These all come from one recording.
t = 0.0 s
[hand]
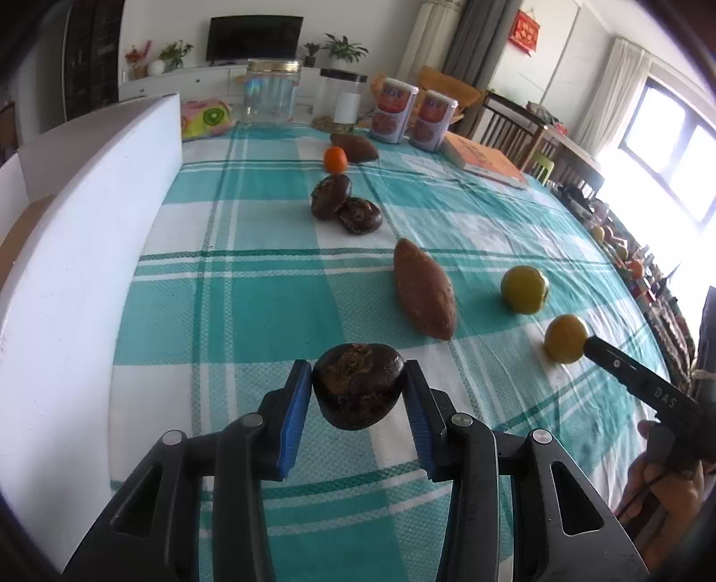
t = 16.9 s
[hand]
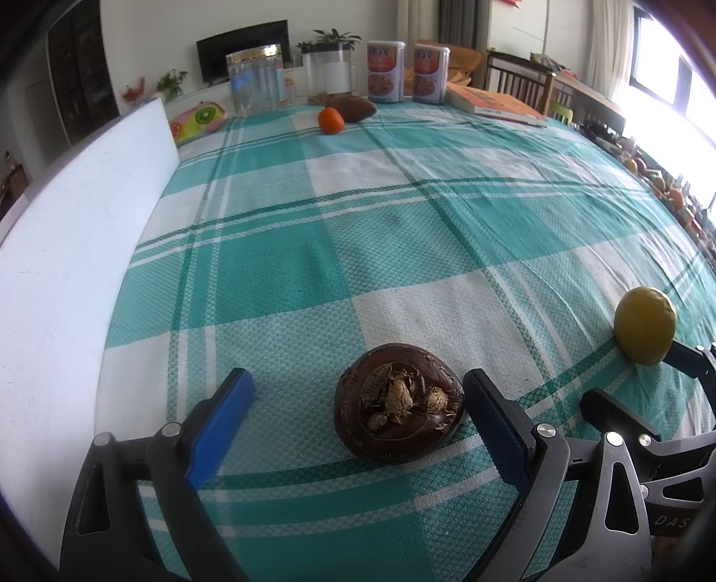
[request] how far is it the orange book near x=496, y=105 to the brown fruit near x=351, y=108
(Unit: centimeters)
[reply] approx 30.6 centimeters
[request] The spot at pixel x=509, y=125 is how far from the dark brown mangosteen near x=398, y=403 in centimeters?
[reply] Estimated: 50.4 centimeters.
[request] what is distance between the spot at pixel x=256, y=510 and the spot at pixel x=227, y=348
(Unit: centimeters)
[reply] About 7.7 centimeters.
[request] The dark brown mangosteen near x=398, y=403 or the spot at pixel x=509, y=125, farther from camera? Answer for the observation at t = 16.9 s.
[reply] The spot at pixel x=509, y=125 is the farther one.
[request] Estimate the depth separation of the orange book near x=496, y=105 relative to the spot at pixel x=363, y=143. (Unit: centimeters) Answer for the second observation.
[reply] Roughly 11.1 centimeters.
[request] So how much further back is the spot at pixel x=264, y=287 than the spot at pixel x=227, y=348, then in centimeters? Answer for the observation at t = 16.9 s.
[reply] About 2.3 centimeters.
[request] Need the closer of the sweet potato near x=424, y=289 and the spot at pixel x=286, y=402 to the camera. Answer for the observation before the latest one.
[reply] Closer: the spot at pixel x=286, y=402
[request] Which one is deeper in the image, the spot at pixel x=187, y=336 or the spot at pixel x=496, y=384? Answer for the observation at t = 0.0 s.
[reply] That's the spot at pixel x=496, y=384.
